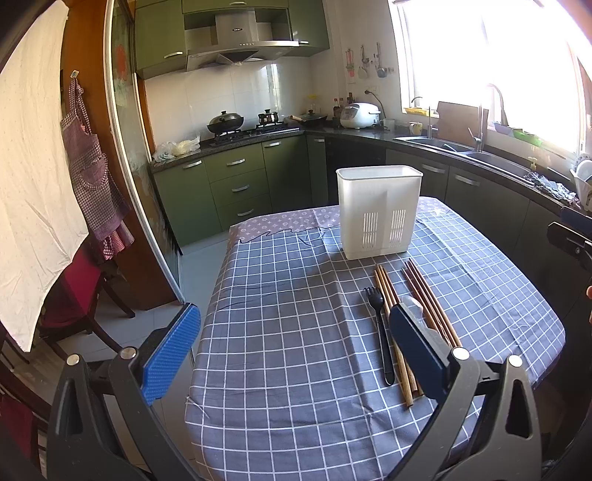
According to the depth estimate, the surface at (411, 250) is 42 centimeters from the camera.
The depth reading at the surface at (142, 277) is 117 centimeters.
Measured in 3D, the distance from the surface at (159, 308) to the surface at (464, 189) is 186 centimeters.
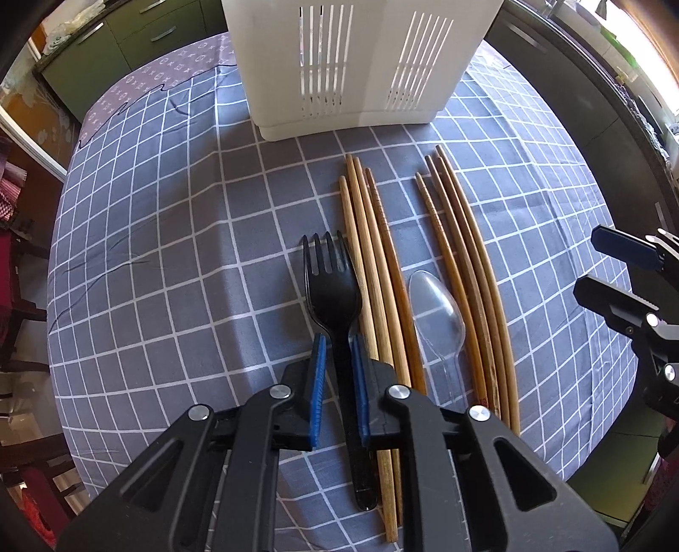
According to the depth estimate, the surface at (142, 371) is 12 centimeters from the camera.
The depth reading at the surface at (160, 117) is 16 centimeters.
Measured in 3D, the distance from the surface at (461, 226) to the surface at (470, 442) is 13 centimeters.
